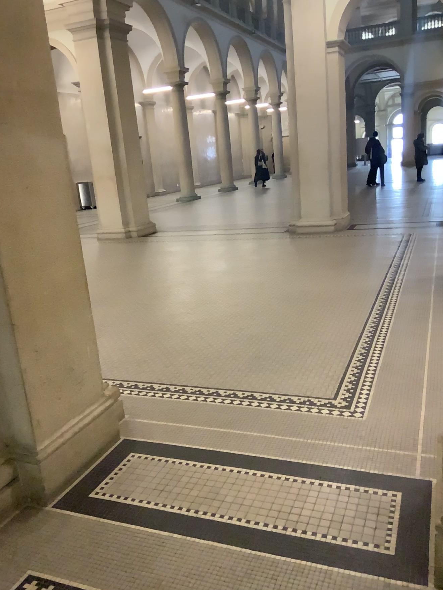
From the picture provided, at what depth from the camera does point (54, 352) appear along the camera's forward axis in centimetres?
257

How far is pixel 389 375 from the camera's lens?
3487 mm

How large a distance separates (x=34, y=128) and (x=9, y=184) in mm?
302

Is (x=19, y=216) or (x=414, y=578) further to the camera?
(x=19, y=216)

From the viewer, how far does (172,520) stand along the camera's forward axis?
2269 mm

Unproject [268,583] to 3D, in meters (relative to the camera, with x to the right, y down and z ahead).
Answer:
(0.17, 1.03, 1.90)

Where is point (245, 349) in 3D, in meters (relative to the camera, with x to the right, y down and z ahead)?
(0.19, 0.43, 4.17)

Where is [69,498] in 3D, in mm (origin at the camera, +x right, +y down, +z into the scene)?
(-707, 948, 2492)

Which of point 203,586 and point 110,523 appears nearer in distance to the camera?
point 203,586

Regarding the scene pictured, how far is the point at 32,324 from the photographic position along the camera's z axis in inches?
95.4

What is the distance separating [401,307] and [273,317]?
1.16 m

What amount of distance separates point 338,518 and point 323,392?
1.21 m

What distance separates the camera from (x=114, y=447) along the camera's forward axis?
292 cm

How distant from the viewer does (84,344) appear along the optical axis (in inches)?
111

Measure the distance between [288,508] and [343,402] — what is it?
1.05 meters

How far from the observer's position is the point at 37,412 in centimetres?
244

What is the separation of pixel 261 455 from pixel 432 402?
1.08 meters

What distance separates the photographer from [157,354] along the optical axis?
13.9ft

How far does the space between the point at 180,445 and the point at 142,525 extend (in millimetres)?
671

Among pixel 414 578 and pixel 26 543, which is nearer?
pixel 414 578

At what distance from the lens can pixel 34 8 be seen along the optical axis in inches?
92.5
